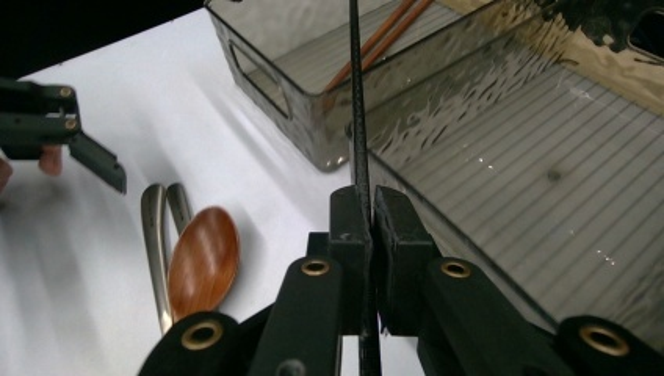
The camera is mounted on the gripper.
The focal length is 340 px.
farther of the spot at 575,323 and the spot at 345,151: The spot at 345,151.
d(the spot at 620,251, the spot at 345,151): 7 inches.
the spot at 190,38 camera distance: 15 inches.
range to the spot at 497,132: 11 inches.
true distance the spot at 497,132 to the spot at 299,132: 6 inches.
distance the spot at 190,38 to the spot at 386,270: 15 inches.
